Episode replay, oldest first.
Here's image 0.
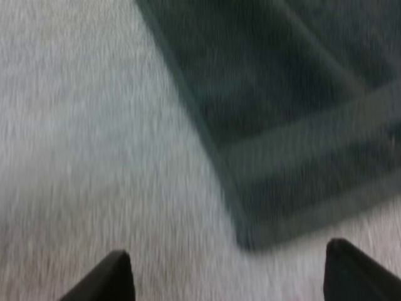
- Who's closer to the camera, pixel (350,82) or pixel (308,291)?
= pixel (308,291)
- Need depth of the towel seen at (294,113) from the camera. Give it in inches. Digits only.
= 10.0
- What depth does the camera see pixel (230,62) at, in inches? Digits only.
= 10.3
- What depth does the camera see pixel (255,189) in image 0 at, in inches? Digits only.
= 9.4
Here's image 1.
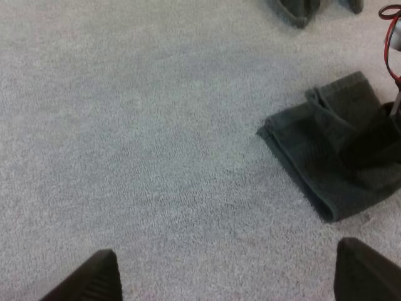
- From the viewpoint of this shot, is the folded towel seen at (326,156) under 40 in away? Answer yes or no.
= yes
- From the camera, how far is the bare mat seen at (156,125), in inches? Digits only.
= 16.3
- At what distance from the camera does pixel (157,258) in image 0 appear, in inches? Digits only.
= 8.7
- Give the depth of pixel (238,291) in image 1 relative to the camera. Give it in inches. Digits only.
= 13.0
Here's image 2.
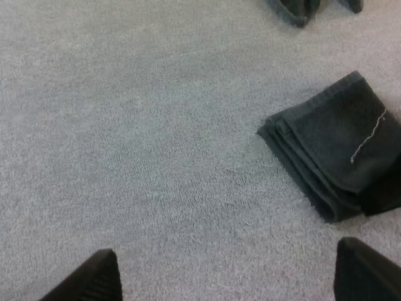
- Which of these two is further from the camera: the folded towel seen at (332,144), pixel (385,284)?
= folded towel seen at (332,144)
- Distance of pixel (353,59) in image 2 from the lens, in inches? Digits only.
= 19.2
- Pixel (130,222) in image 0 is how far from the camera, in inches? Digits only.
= 8.9
